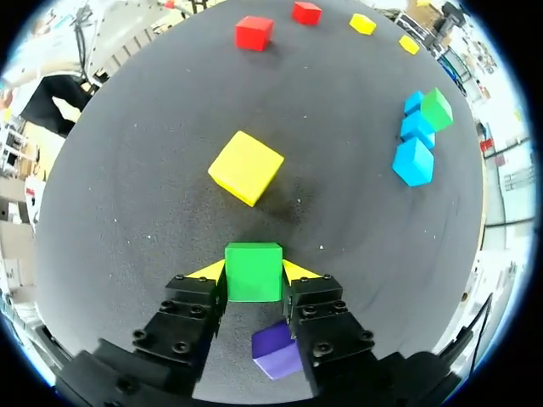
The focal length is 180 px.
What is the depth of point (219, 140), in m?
0.125
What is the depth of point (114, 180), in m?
0.117
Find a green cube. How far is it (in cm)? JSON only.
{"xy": [254, 270], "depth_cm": 8.6}
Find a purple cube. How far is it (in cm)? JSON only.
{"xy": [277, 349], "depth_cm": 7.9}
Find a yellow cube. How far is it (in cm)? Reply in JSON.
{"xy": [247, 167], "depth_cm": 9.1}
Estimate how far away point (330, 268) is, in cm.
11.6
